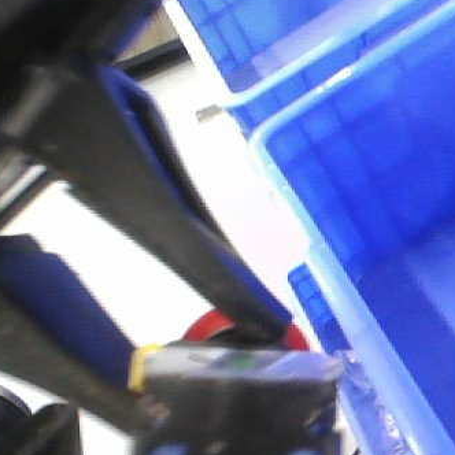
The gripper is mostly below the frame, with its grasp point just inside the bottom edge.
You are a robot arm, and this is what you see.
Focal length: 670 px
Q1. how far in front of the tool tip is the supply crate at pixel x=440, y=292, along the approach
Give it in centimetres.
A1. 36.4 centimetres

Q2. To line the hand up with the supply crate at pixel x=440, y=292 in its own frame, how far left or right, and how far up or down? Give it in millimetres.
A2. 127 millimetres right; 128 millimetres down

